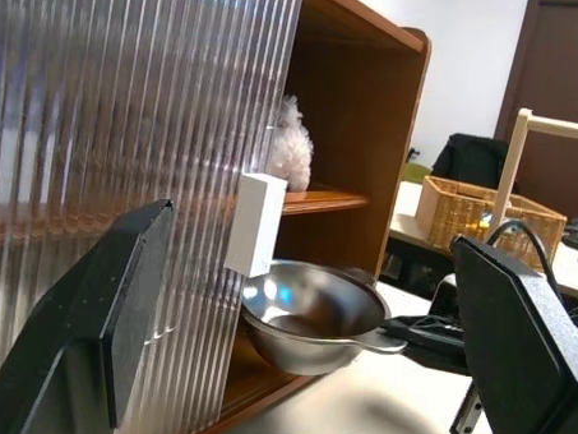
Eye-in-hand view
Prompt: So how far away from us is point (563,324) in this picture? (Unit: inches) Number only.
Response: 3.1

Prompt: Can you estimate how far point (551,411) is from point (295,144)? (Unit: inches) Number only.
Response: 13.9

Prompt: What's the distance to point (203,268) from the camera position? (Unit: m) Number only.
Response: 0.301

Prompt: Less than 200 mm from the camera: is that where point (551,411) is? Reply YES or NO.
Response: YES

